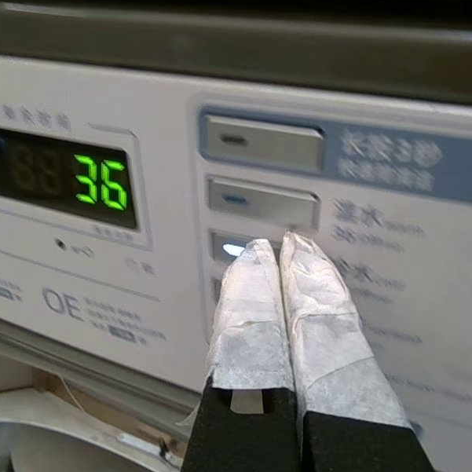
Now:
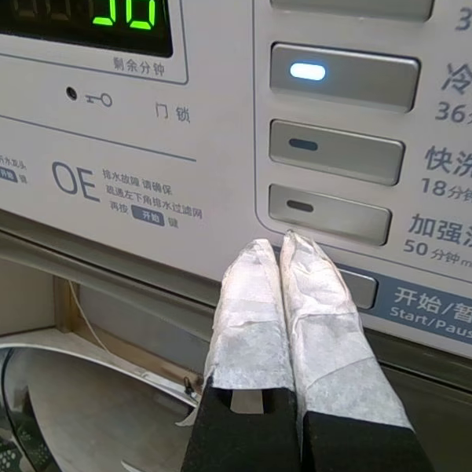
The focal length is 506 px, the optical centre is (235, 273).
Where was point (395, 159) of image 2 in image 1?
hidden
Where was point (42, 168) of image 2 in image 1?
[34, 292]
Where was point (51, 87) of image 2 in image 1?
[44, 238]
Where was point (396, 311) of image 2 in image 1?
hidden
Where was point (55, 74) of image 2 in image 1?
[48, 230]
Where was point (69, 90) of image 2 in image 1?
[59, 242]
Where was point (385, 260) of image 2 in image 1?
hidden
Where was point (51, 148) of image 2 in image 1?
[43, 279]
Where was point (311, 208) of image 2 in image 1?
hidden
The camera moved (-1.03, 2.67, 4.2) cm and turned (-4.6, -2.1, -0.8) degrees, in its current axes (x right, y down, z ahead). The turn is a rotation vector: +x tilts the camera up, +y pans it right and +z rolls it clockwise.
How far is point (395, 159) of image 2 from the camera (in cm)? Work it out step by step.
In image 1: hidden, so can't triangulate
Estimated depth ≈ 13.2 cm
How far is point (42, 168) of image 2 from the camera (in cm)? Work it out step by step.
In image 1: (34, 292)
Lens distortion: small
Corrected for the turn = (34, 292) rotated by (4.6, 2.1, 0.8) degrees = (55, 249)
Disparity in y = 249 - 168 = 81 px
Pixels from centre = 249 - 273 = -24 px
Depth = (focal length * move down - pixels from centre * move ahead) / disparity = (506 * 2.67 - (-24) * 4.2) / 81 = (1351.02 - (-100.8)) / 81 = 1451.82 / 81 = 17.9 cm
